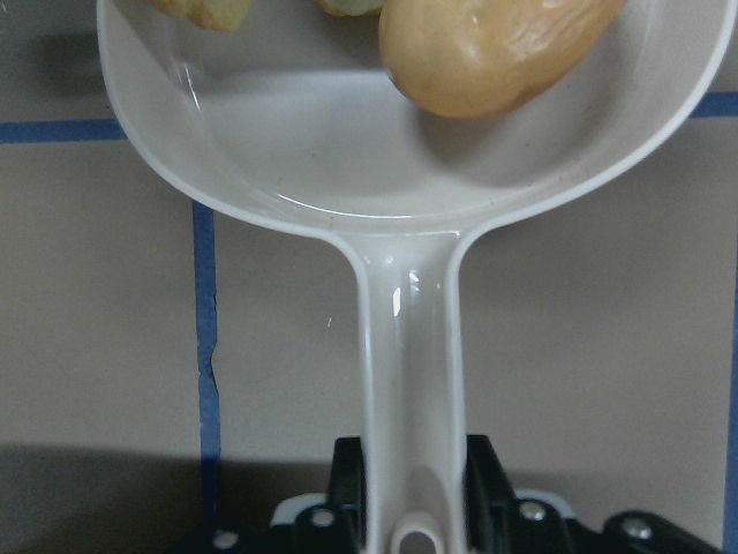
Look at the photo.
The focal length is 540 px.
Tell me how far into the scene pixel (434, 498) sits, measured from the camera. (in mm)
142
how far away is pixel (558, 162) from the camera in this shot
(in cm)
21.4
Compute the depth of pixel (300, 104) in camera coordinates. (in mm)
230
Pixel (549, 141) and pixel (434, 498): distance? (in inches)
5.7
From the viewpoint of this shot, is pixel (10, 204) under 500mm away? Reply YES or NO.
YES
